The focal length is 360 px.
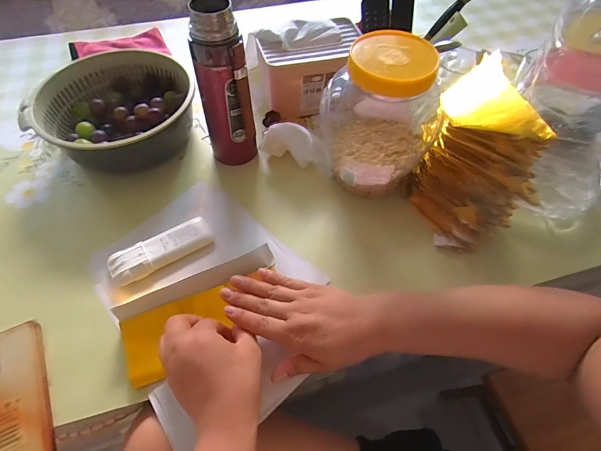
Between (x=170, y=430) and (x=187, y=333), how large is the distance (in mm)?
99

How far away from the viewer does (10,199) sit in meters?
0.509

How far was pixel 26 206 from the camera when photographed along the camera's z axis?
1.651ft

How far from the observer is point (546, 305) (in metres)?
0.330

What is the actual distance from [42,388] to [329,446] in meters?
0.305

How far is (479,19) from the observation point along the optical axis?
0.830m

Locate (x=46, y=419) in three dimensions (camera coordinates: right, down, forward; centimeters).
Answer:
(-24.6, 18.8, 34.9)

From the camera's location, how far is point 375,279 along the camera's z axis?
461 mm

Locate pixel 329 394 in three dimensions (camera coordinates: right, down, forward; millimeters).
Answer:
(84, 493, 1049)

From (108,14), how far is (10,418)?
1.178m

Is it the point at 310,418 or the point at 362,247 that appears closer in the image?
the point at 362,247

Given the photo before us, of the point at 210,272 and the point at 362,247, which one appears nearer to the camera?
the point at 210,272

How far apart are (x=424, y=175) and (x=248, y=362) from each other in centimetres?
33.1

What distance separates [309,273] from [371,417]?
0.774 meters

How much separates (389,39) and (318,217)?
22.8 centimetres

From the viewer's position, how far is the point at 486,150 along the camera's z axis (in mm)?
407

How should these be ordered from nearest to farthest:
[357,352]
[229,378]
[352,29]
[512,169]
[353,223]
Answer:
[229,378], [357,352], [512,169], [353,223], [352,29]

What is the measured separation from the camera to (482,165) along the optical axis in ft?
1.357

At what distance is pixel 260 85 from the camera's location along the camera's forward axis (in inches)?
25.89

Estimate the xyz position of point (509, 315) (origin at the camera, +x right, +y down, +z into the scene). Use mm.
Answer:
(193, 83, 333)

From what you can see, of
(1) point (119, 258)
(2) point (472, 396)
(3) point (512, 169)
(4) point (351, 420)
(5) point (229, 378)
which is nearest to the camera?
(5) point (229, 378)

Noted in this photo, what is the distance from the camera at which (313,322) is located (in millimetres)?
356

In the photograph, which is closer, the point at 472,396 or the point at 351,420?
the point at 472,396
